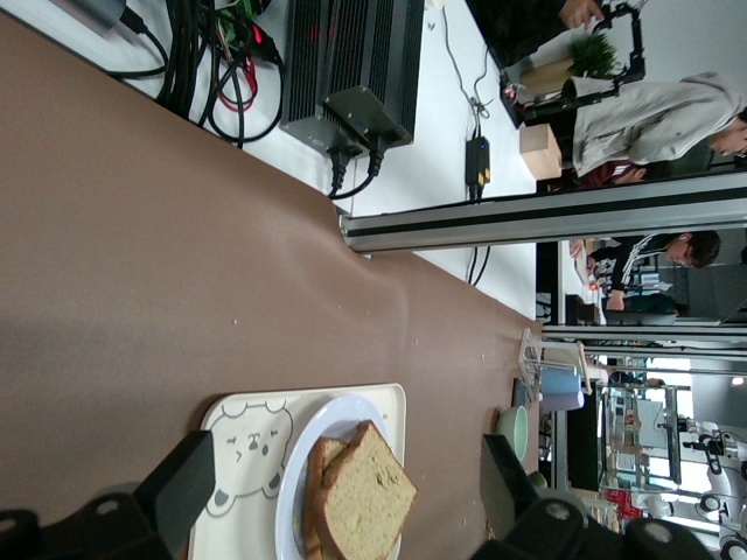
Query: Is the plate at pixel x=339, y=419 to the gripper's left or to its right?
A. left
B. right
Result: A.
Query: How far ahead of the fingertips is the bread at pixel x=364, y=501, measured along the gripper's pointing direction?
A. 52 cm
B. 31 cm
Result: B.
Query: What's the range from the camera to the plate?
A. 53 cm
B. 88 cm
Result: A.
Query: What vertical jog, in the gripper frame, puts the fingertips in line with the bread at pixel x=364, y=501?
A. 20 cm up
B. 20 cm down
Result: B.
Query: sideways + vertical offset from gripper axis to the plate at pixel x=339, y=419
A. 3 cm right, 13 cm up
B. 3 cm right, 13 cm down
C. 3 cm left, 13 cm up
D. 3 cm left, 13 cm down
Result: D.
